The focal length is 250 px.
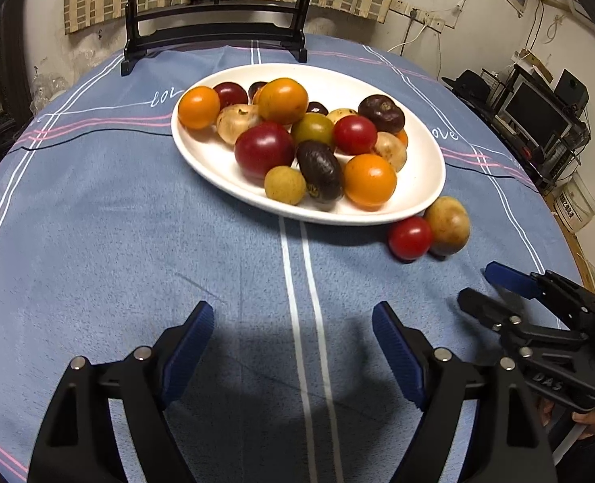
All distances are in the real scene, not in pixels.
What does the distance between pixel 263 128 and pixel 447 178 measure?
0.21 metres

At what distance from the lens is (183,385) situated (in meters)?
0.07

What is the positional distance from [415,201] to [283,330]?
13.1 cm

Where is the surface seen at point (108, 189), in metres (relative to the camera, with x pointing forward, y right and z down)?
(0.152, -0.150, -0.041)

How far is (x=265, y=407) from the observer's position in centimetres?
10.4

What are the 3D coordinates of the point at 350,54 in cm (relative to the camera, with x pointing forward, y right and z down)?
(43.4, 12.3, -42.0)

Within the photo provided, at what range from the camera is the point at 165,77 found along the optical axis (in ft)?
0.85

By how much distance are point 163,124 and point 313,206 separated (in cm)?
17.9

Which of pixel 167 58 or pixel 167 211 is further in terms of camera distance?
pixel 167 58

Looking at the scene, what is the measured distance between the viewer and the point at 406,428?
0.339ft

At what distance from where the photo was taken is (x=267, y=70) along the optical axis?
0.820 feet

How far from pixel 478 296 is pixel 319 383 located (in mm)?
116

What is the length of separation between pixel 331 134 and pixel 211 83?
0.15m

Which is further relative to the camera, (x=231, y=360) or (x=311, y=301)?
(x=311, y=301)

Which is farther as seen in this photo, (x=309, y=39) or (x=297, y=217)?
(x=309, y=39)

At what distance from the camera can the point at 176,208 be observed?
15.4 cm

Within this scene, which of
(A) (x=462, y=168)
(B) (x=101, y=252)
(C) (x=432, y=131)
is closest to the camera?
(B) (x=101, y=252)

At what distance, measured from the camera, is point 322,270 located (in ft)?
0.50

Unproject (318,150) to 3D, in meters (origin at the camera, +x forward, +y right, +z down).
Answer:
(0.144, 0.013, -0.056)

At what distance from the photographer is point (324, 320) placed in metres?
0.14

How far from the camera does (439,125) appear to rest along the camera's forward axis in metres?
0.31

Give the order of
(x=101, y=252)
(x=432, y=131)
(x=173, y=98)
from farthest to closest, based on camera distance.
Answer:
(x=432, y=131)
(x=173, y=98)
(x=101, y=252)

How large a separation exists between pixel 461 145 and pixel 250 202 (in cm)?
33.4
